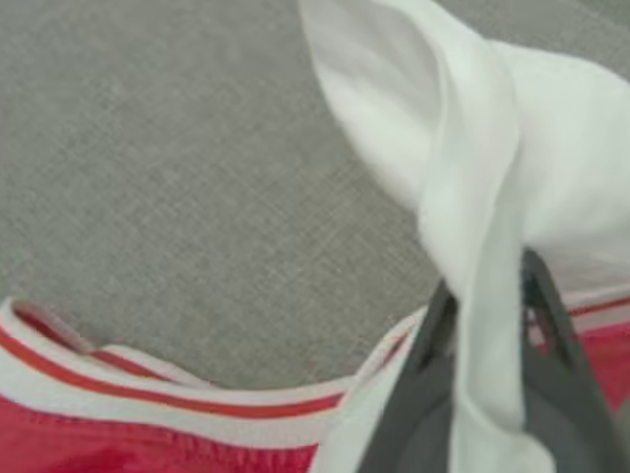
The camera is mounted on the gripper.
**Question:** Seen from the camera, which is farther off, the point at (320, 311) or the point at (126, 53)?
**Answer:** point at (126, 53)

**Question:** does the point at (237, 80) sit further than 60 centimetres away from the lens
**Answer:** No.

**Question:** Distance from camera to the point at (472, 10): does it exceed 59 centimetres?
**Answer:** No.

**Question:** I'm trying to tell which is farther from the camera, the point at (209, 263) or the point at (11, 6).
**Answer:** point at (11, 6)

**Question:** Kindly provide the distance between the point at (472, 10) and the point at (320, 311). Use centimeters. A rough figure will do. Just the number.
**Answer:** 15

